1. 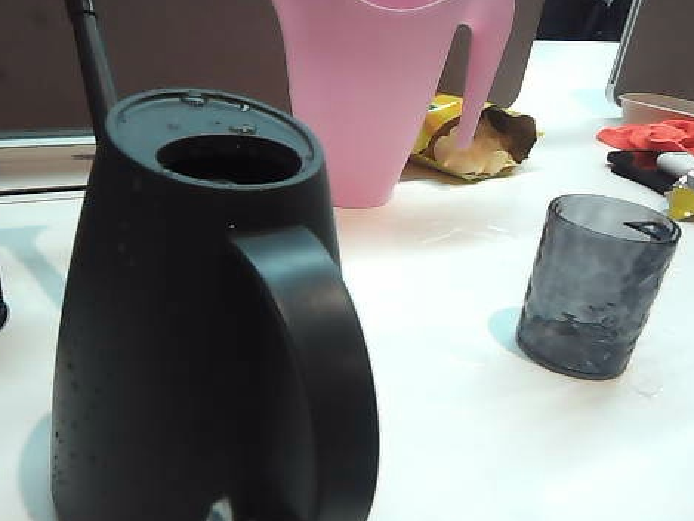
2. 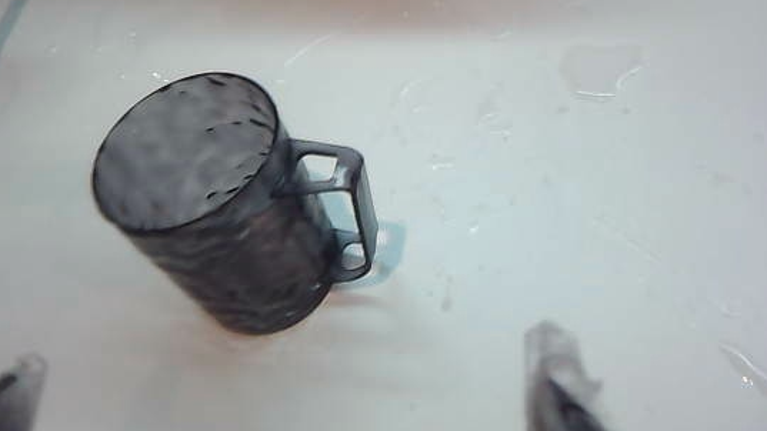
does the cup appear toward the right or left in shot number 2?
Left

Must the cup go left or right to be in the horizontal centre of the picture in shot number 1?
Left

